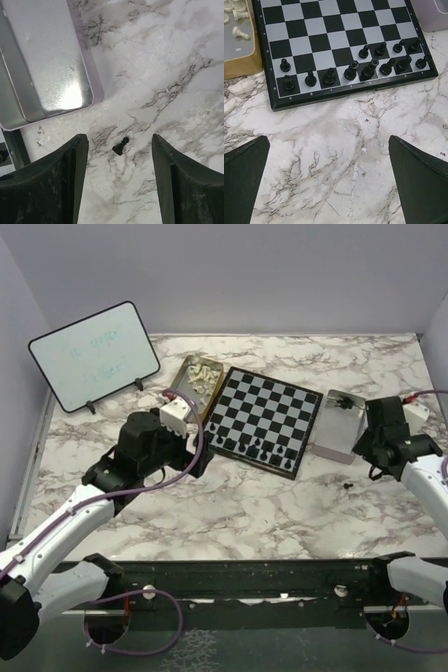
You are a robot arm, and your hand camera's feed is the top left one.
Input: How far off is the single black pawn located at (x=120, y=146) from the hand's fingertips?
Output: 12.2 cm
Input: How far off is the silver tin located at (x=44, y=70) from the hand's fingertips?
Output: 16.6 cm
